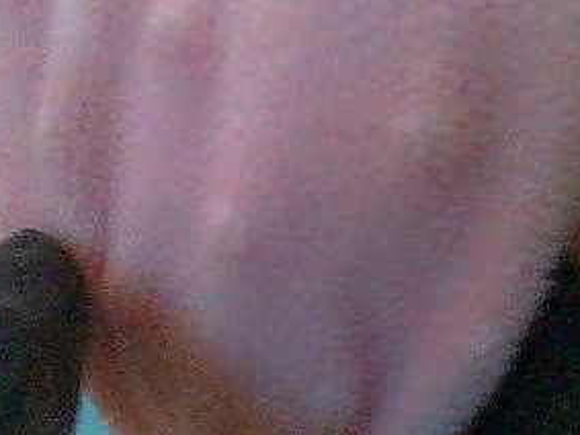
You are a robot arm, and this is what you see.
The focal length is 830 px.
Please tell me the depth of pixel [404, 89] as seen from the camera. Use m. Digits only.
0.066
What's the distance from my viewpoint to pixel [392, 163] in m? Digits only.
0.068
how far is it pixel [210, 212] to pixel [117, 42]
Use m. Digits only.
0.019
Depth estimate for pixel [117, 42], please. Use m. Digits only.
0.079
